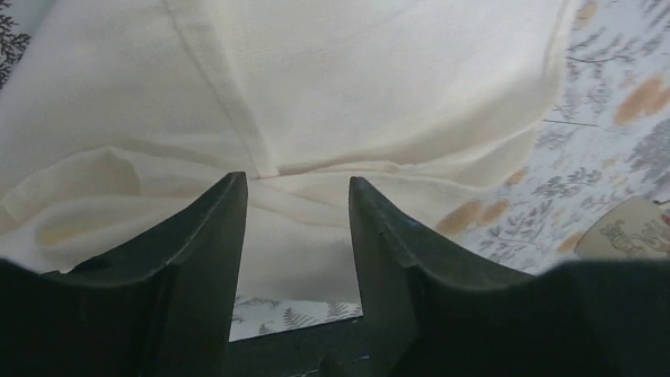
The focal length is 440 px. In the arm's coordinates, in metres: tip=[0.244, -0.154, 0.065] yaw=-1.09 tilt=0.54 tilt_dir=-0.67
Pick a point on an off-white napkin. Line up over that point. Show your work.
Off-white napkin: pixel (305, 25)
Going straight down, the gripper lands at: (249, 121)
Offset right in the picture ≈ 0.025 m
Offset up in the picture ≈ 0.035 m
Picture right, in the arm's axes = (cos(yaw), sin(yaw)) = (cos(-1.09), sin(-1.09)) = (0.462, -0.887)
Picture up, in the arm's axes = (-sin(yaw), cos(yaw)) = (0.887, 0.462)
Move = offset right × picture right + offset up × picture up = 0.025 × (0.462, -0.887) + 0.035 × (0.887, 0.462) = (0.043, -0.006) m
New position = tip + move = (0.244, -0.154) + (0.043, -0.006) = (0.287, -0.160) m
Distance to move = √(0.043² + (-0.006)²) = 0.043 m
Already lined up (within 0.02 m)? 0.043 ≥ 0.02, so no
